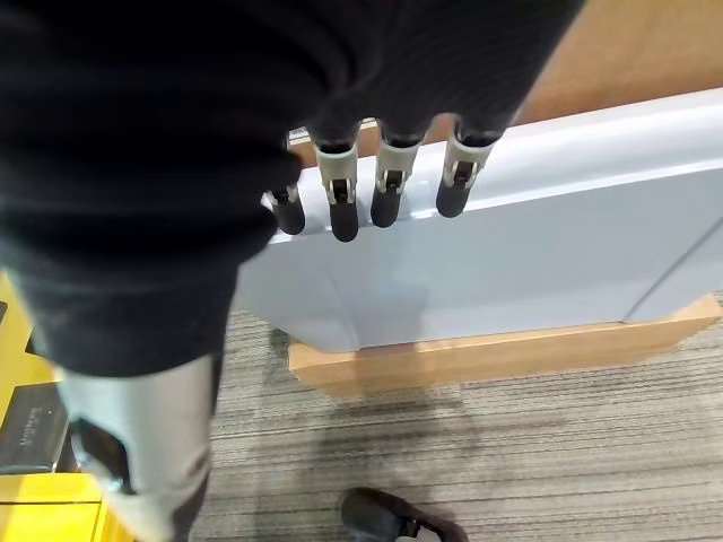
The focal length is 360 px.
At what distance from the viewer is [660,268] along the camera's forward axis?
276 millimetres

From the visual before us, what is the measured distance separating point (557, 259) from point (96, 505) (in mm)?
514

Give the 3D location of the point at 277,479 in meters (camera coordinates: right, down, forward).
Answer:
(-0.103, 0.302, 0.556)

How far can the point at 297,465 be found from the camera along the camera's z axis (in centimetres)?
56.0

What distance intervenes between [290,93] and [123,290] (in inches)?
1.76

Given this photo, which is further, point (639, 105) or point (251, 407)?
point (251, 407)

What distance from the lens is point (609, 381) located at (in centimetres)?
54.9

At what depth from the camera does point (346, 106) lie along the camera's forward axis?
0.080 m

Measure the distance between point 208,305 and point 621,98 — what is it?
0.217m

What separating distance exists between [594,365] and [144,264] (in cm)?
64.8

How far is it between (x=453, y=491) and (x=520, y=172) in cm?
49.5

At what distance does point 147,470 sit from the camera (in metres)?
0.091

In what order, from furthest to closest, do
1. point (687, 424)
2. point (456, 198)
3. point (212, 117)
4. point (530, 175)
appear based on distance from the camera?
point (687, 424) > point (530, 175) > point (456, 198) > point (212, 117)

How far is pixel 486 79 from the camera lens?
74mm

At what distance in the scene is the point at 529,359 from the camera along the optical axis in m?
0.480

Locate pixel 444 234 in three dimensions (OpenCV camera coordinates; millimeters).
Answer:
(59, -31, 207)

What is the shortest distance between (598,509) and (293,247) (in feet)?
1.849

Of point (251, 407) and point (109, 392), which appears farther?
point (251, 407)

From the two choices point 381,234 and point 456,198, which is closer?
point 456,198

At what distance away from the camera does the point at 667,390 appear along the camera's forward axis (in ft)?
1.727

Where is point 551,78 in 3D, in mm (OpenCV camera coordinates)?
(97, -98, 164)

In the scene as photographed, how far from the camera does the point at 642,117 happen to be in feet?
0.508

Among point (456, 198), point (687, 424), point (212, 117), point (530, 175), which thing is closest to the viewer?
point (212, 117)
